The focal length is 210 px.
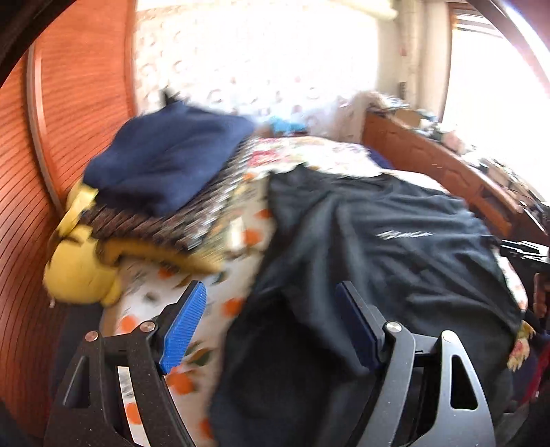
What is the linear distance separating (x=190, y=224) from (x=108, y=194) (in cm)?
11.3

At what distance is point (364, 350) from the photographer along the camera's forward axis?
0.07 metres

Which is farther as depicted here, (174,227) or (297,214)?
(297,214)

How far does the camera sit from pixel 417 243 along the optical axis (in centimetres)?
24.5

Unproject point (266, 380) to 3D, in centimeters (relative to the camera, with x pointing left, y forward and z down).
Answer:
(0.2, 12.5, 10.8)

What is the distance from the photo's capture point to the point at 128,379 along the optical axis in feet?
0.35

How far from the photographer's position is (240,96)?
1.60m

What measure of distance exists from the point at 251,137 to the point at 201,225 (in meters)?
0.25

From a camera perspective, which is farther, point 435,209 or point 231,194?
point 435,209

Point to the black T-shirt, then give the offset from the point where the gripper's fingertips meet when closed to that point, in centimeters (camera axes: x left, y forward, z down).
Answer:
(378,247), offset (-13.5, 10.5, -1.5)

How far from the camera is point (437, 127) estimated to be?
1.21 metres

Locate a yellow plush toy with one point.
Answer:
(79, 269)

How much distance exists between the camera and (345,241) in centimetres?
23.1

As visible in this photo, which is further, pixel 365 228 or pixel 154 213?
pixel 365 228

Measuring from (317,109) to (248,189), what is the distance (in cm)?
186.0

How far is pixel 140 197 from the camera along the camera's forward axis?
17.0 cm

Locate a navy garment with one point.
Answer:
[164,158]

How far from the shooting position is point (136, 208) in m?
0.17

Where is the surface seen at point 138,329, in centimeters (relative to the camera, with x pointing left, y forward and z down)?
(5.2, 6.5, 3.9)

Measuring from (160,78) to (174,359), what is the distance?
2.09 metres
